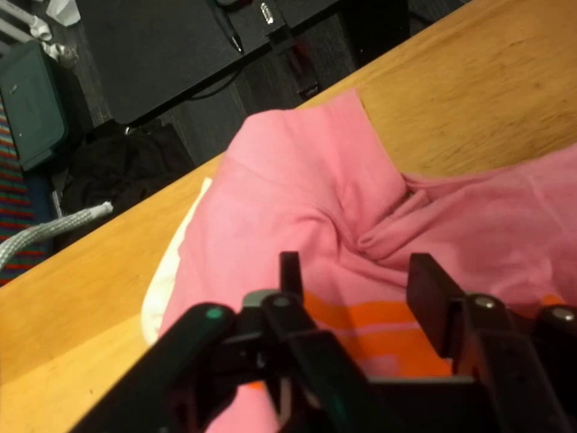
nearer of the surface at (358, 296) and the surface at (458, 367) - The surface at (458, 367).
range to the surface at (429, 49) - 24.4 centimetres.
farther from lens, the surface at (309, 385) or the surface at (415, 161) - The surface at (415, 161).
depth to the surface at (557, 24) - 22.6 centimetres.
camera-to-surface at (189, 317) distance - 11.5 centimetres.
